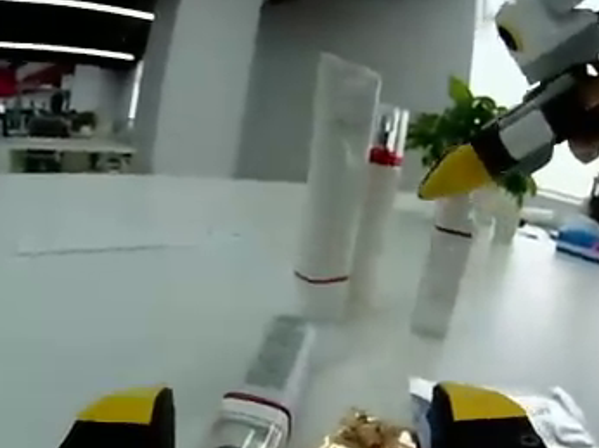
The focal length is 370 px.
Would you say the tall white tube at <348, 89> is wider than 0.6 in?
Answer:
yes
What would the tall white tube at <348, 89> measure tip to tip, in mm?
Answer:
181
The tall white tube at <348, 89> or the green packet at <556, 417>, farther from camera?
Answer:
tall white tube
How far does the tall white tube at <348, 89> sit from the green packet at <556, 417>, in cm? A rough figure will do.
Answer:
24
